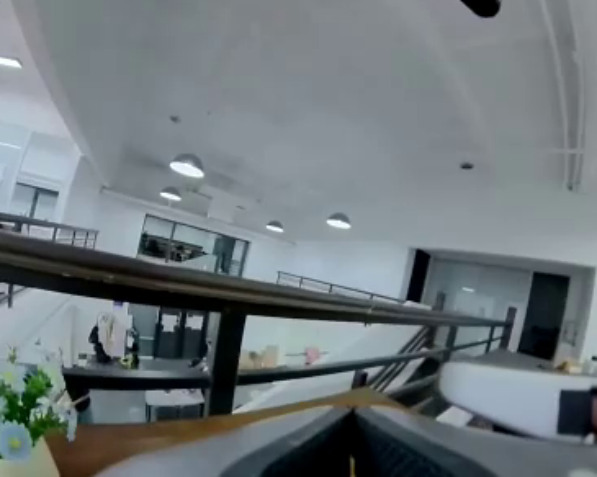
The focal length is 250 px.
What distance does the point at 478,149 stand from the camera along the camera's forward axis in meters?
3.157

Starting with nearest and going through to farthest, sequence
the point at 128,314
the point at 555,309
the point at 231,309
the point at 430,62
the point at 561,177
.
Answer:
the point at 231,309 → the point at 430,62 → the point at 561,177 → the point at 555,309 → the point at 128,314

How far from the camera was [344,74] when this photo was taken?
2.801 metres

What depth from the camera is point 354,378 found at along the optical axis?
2649 mm

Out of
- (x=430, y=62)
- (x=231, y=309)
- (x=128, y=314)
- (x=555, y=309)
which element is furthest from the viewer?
(x=128, y=314)

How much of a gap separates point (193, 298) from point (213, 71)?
12.036 feet

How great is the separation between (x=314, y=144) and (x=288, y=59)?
181.6cm

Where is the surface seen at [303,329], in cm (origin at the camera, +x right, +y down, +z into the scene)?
(9.8, 270.1, 703.9)

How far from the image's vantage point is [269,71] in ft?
9.820

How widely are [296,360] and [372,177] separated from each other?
5.621 m

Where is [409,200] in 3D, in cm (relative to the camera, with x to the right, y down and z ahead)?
(239.5, -90.6, 508.0)

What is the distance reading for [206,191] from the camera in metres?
6.125

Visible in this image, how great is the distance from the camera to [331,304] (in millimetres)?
653

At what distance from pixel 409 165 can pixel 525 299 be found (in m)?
3.921

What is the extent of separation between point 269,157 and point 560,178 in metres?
5.436

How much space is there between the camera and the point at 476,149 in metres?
3.168

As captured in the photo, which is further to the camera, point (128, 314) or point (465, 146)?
point (128, 314)

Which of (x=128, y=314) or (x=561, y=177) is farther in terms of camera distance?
(x=128, y=314)

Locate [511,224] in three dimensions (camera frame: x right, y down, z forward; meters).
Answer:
(3.671, -0.395, 3.398)

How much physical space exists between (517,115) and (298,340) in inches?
285.41

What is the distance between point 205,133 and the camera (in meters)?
4.682

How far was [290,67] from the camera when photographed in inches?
113.68

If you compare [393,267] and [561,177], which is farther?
[393,267]
